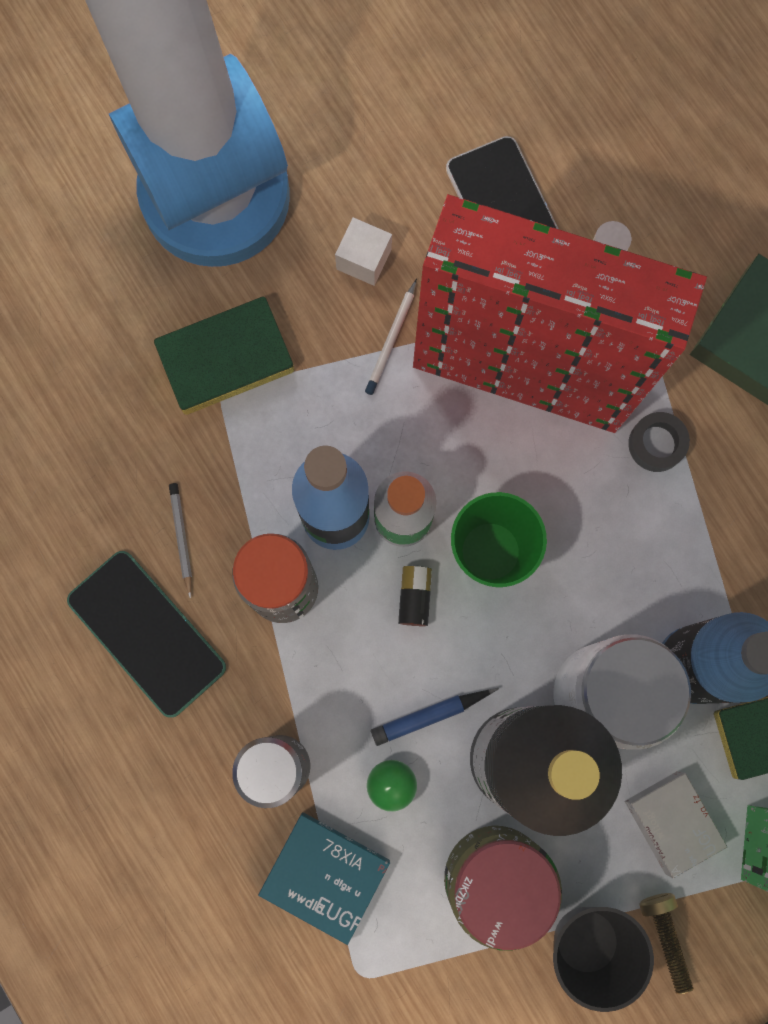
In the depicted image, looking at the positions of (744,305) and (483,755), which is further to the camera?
(744,305)

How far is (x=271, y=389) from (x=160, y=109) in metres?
0.281

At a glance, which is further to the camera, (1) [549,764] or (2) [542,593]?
(2) [542,593]

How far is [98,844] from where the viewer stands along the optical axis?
1094mm

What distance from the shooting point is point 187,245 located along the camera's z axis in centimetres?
114.2

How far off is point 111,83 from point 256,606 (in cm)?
54.0

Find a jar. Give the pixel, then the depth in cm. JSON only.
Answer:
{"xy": [502, 888], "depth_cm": 98.6}

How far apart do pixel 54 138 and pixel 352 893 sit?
2.404ft

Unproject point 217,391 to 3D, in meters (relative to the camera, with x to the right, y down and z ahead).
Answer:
(-0.147, -0.106, 1.132)

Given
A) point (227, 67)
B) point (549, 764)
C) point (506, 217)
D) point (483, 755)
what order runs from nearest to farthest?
point (549, 764), point (506, 217), point (483, 755), point (227, 67)

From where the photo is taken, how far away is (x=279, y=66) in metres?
1.207

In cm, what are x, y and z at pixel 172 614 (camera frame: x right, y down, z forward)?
(-18.4, 8.9, 111.7)

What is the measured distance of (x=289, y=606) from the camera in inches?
39.50

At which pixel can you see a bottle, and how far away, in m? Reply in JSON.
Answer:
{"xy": [724, 658], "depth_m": 0.949}

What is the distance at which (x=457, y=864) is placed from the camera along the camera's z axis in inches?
39.64

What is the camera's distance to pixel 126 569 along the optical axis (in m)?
1.123

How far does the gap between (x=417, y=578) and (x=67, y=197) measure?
48.0 cm

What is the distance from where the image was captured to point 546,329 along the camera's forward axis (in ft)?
3.093

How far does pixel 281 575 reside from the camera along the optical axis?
0.988m
